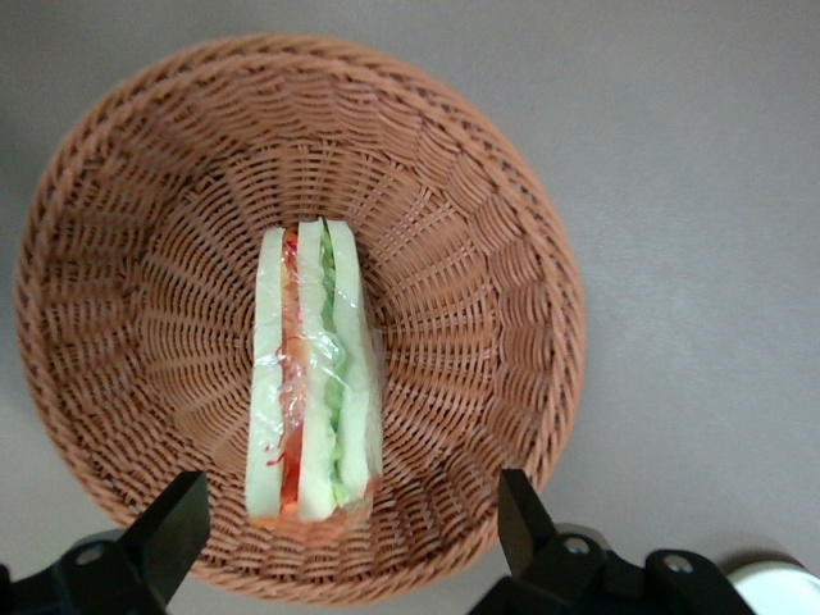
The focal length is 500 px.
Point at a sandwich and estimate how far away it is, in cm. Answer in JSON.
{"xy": [311, 370], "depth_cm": 21.3}
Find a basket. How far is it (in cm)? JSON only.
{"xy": [487, 258], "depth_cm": 27.1}
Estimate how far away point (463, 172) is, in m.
0.23
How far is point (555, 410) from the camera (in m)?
0.24
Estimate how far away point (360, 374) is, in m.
0.22
